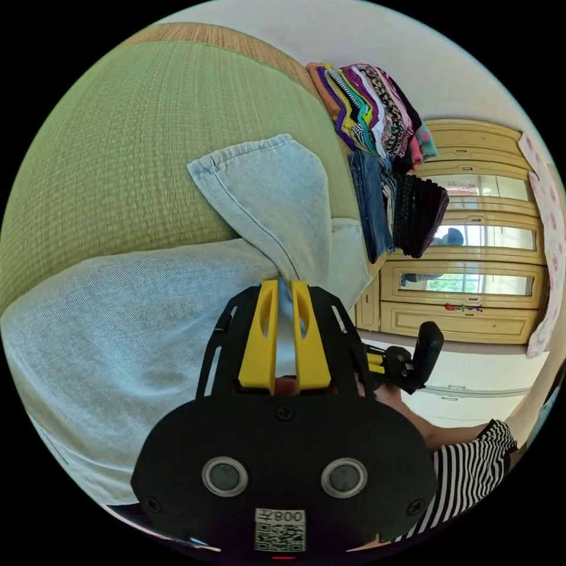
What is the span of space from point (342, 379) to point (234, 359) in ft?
0.161

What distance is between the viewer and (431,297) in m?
1.106

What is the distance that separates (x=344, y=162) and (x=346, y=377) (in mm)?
643

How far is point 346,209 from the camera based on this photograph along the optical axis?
0.436 metres

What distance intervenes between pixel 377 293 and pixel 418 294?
0.394 metres

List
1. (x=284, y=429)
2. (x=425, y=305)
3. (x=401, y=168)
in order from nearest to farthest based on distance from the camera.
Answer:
(x=284, y=429)
(x=401, y=168)
(x=425, y=305)

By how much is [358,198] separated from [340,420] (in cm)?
63.6

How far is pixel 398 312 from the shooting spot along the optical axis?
135.5 cm

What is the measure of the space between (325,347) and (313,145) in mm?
462

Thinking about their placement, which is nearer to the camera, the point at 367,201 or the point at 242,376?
the point at 242,376

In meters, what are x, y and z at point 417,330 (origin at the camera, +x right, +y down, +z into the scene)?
(1.263, 0.398, 1.273)

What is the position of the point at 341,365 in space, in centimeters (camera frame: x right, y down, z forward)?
(2.5, 3.4, 6.7)

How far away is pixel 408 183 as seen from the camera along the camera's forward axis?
0.631m

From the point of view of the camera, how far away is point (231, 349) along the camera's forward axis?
0.242ft

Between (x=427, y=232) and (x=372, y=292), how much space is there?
88.9 centimetres

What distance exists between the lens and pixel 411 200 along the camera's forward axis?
646mm

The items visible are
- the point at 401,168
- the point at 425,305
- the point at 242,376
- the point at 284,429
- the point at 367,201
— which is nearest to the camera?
the point at 284,429

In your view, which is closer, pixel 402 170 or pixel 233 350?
pixel 233 350

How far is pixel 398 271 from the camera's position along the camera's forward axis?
1232mm

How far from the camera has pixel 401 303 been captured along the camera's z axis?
1.305 metres

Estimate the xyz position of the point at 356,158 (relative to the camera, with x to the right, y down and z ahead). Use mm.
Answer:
(254, -473, 459)

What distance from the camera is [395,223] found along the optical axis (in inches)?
29.29

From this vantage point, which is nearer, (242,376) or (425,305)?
(242,376)
